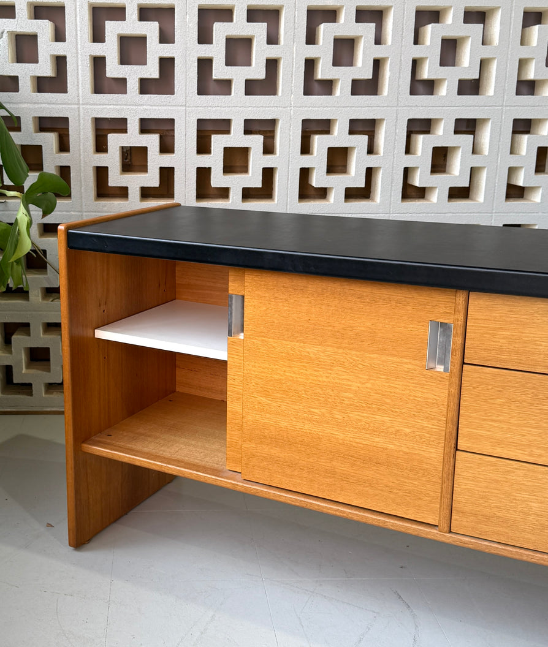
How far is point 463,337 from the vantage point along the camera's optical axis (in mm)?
1541

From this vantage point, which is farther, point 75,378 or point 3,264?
point 3,264

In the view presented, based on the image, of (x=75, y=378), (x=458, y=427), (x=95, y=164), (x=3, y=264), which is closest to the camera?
(x=458, y=427)

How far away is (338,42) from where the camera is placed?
2986 mm

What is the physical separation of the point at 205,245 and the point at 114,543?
1.04m

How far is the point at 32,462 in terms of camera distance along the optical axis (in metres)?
2.71

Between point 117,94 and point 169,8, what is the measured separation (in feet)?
1.34

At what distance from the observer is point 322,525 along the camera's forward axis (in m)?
2.34

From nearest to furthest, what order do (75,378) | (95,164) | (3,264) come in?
1. (75,378)
2. (3,264)
3. (95,164)

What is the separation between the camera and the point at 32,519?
2.32 metres

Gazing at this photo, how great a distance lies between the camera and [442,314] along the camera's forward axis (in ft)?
5.07

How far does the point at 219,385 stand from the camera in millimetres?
2432

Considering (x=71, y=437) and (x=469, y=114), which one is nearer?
(x=71, y=437)

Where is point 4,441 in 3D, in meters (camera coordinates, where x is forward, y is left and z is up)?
(2.88, 1.10, -0.48)

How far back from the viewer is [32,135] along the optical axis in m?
2.86

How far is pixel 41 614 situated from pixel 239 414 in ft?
2.43

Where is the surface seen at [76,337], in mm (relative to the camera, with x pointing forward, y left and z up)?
(1991, 555, -41)

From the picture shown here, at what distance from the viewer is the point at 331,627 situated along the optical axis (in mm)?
1834

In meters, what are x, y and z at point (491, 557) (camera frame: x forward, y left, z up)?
(2.20, -0.68, -0.73)

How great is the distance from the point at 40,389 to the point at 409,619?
6.43 feet

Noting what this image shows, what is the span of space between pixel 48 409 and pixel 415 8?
2.32 meters

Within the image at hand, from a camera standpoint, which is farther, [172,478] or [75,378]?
[172,478]

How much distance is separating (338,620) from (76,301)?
1117mm
